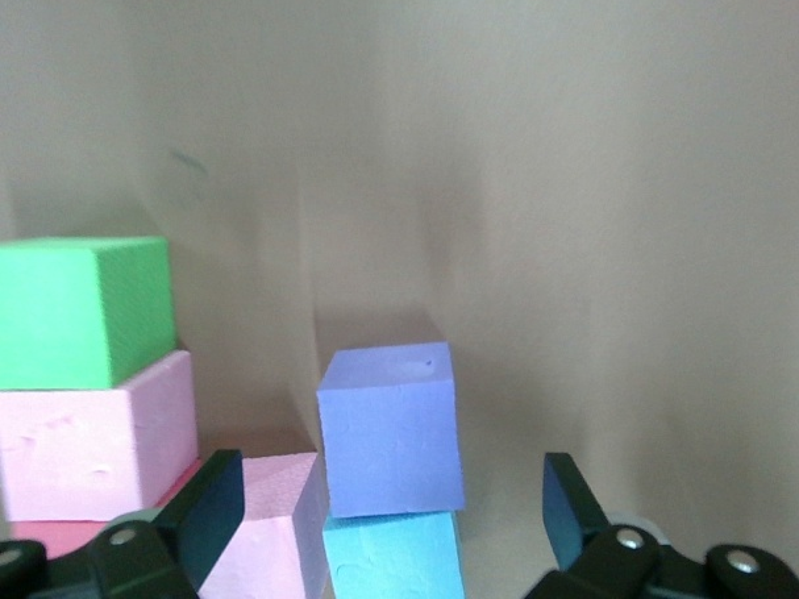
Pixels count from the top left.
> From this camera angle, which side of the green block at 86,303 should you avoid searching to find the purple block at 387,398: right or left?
left
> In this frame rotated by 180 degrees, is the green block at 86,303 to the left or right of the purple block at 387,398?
right
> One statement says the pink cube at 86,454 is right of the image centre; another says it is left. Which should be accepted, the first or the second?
the second
